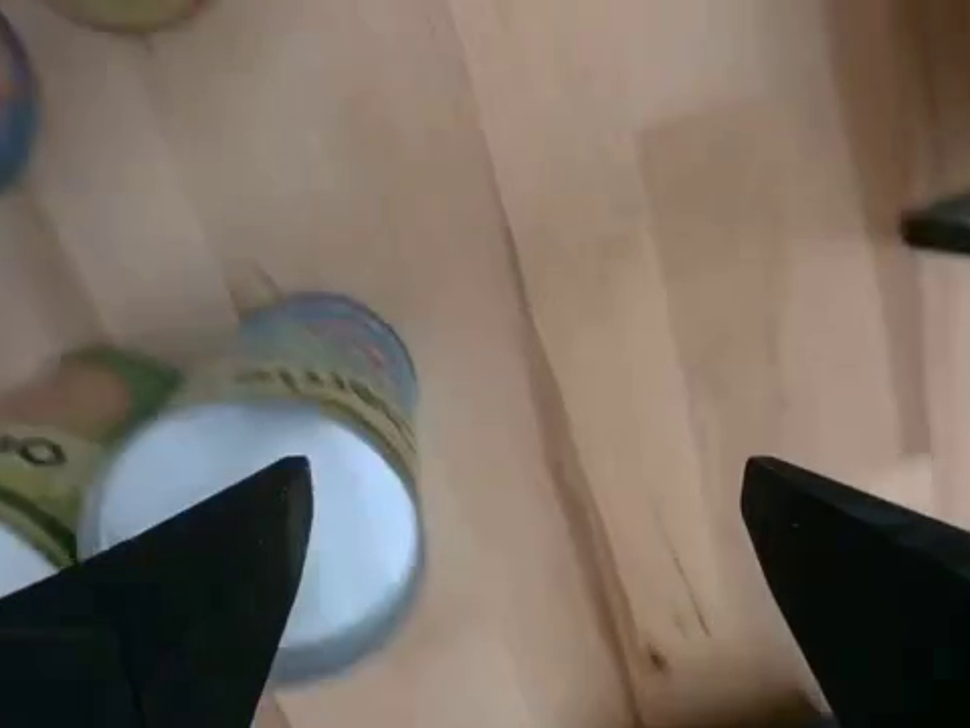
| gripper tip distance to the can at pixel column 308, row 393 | 5.3 cm |
